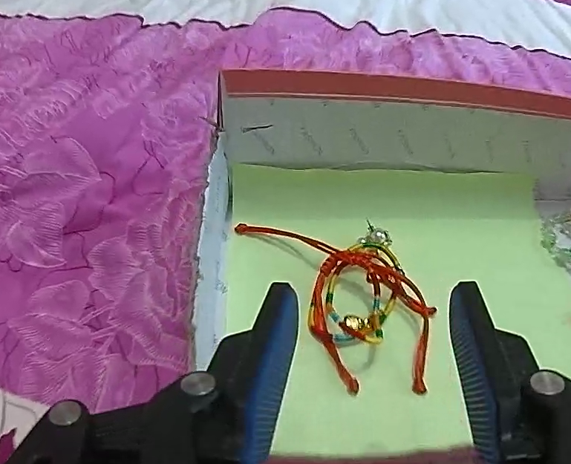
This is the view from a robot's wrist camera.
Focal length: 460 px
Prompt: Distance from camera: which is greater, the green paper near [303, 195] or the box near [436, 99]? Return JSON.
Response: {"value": "green paper"}

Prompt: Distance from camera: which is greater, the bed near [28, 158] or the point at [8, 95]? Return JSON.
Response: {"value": "point at [8, 95]"}

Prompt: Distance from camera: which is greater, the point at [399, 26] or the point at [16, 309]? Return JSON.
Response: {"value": "point at [399, 26]"}

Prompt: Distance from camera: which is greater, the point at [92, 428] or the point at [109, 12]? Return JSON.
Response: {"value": "point at [109, 12]"}

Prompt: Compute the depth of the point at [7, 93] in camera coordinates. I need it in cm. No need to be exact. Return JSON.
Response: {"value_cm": 33}

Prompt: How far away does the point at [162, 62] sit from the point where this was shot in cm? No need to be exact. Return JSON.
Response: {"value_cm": 36}

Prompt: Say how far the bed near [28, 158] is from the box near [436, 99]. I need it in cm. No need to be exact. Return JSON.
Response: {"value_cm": 24}

